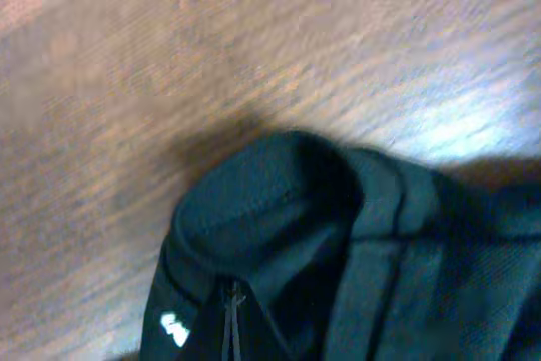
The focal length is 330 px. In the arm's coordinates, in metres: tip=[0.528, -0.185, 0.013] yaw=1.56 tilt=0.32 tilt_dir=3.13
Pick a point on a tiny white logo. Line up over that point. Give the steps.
Tiny white logo: pixel (175, 329)
Spot straight below the gripper: (232, 281)
Gap right in the image ≈ -0.020 m
Gap up in the image ≈ -0.018 m
Image right, in the arm's axes = (cos(yaw), sin(yaw)) = (cos(1.56), sin(1.56)) = (0.011, 1.000)
Image up, in the arm's axes = (-sin(yaw), cos(yaw)) = (-1.000, 0.011)
Move = gap right * image right + gap up * image up = -0.020 * (0.011, 1.000) + (-0.018) * (-1.000, 0.011) = (0.018, -0.020) m
Target = tip + move = (0.528, -0.185) + (0.018, -0.020) = (0.546, -0.205) m
Distance to move = sqrt(0.018^2 + (-0.020)^2) = 0.027 m
Lined up before the move (within 0.02 m)? 0.027 >= 0.02, so no
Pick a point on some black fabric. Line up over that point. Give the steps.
Black fabric: pixel (391, 262)
Spot straight below the gripper: (232, 281)
Gap right in the image ≈ 0.048 m
Gap up in the image ≈ 0.010 m
Image right, in the arm's axes = (cos(yaw), sin(yaw)) = (cos(1.56), sin(1.56)) = (0.011, 1.000)
Image up, in the arm's axes = (-sin(yaw), cos(yaw)) = (-1.000, 0.011)
Move = gap right * image right + gap up * image up = 0.048 * (0.011, 1.000) + 0.010 * (-1.000, 0.011) = (-0.009, 0.048) m
Target = tip + move = (0.528, -0.185) + (-0.009, 0.048) = (0.519, -0.137) m
Distance to move = sqrt((-0.009)^2 + 0.048^2) = 0.049 m
Lined up before the move (within 0.02 m)? 0.049 >= 0.02, so no
